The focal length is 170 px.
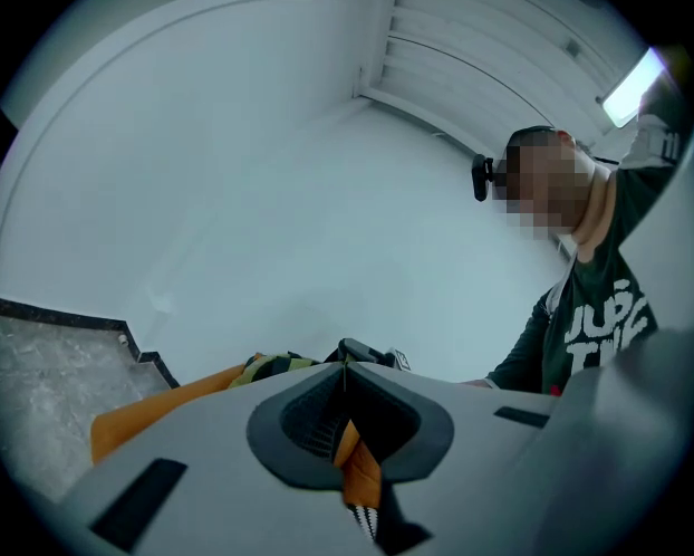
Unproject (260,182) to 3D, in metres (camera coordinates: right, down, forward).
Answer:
(-0.519, -0.577, 0.871)

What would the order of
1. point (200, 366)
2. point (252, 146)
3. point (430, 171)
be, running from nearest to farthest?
point (200, 366), point (252, 146), point (430, 171)

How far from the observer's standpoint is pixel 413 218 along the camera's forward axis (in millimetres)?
904

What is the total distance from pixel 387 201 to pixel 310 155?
0.586 meters

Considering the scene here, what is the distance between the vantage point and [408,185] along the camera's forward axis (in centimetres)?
94.4

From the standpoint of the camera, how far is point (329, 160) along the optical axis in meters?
0.942

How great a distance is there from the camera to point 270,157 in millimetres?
895

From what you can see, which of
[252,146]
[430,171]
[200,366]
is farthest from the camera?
[430,171]

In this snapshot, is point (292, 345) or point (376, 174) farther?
point (376, 174)

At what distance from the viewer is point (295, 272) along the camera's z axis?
0.803 meters

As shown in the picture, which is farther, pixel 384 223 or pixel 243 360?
pixel 384 223

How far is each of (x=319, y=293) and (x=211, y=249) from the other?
0.664 m

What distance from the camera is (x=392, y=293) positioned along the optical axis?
2.690 feet

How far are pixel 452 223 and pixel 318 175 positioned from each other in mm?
865

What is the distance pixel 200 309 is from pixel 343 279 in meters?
0.787

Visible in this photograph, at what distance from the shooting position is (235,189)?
83.3 cm

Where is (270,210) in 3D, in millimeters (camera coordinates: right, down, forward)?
(-422, -376, 851)

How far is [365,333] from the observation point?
0.777 metres

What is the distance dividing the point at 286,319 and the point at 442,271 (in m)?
0.852

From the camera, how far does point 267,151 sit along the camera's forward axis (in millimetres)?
872

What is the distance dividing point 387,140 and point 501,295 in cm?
132.4

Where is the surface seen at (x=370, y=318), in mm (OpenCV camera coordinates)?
(115, 196, 791)

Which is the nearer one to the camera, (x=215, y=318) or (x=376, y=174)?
(x=215, y=318)
